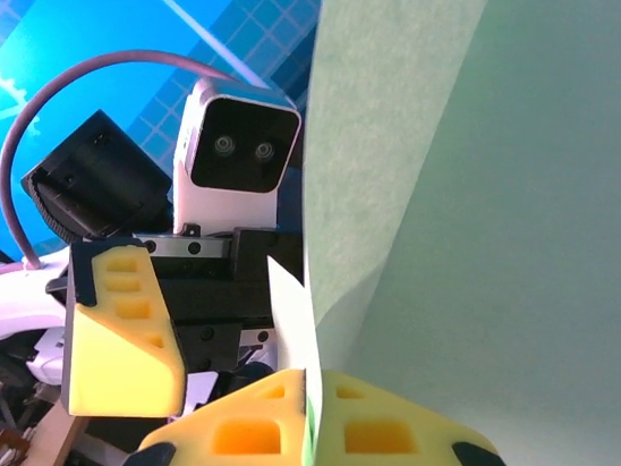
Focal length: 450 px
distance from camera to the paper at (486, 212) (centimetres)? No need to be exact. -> 15 cm.
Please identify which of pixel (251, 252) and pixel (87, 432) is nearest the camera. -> Pixel (251, 252).
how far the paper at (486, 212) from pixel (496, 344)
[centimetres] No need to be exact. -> 4 cm.
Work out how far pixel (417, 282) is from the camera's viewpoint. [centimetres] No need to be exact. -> 14 cm.
